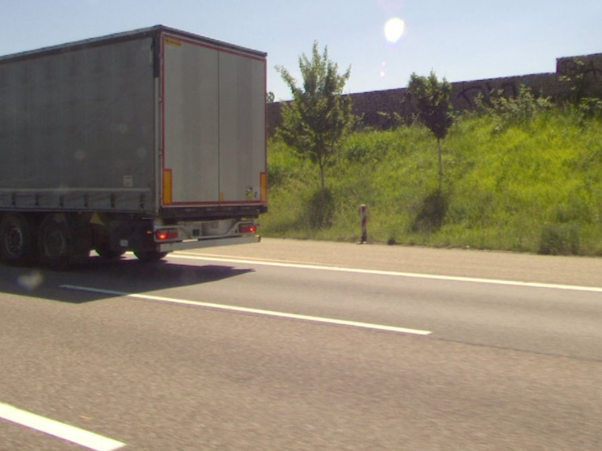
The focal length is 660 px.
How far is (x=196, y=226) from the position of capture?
452 inches

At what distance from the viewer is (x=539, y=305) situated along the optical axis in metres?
8.34

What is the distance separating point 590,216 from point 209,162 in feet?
37.4

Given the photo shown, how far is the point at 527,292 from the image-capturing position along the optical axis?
9493 millimetres

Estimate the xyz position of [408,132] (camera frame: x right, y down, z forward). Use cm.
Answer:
(447, -372, 2688)

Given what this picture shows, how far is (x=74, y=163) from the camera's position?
1198 cm

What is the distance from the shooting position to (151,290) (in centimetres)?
991

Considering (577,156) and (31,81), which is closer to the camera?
(31,81)

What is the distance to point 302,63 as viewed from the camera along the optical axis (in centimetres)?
2366

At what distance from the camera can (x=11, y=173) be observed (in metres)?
13.2

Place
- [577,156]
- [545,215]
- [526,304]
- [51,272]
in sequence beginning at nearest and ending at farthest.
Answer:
[526,304] → [51,272] → [545,215] → [577,156]

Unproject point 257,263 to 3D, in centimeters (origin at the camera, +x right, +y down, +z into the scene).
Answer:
(-83, 71, 1329)

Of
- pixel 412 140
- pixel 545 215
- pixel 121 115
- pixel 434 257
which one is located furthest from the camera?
pixel 412 140

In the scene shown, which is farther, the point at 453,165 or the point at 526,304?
the point at 453,165

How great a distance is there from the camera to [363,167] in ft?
85.7

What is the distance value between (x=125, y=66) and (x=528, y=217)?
1245 cm

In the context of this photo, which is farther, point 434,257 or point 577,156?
point 577,156

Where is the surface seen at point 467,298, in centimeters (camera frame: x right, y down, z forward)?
(226, 96, 889)

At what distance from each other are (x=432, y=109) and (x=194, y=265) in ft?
37.6

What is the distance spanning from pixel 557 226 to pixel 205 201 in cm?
860

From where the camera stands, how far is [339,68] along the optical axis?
971 inches

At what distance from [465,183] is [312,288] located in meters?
13.0

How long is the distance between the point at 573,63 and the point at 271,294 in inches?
746
